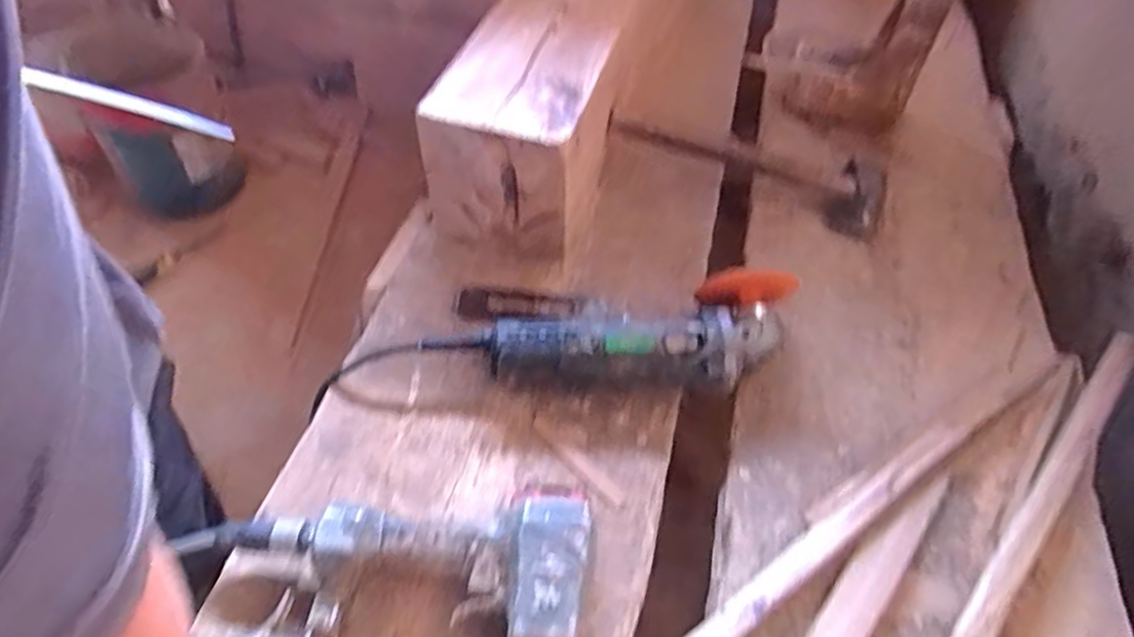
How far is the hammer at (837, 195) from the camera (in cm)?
78.6
